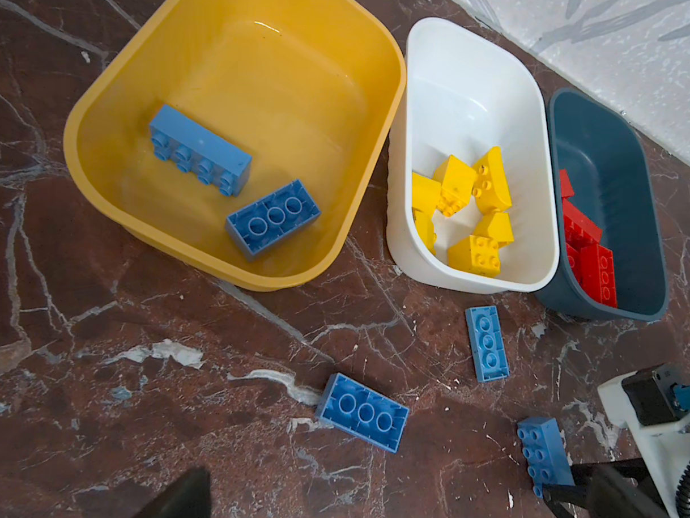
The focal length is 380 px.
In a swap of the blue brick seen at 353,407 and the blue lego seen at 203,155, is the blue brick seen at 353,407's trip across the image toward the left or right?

Left

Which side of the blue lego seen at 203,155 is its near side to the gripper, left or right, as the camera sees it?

Right

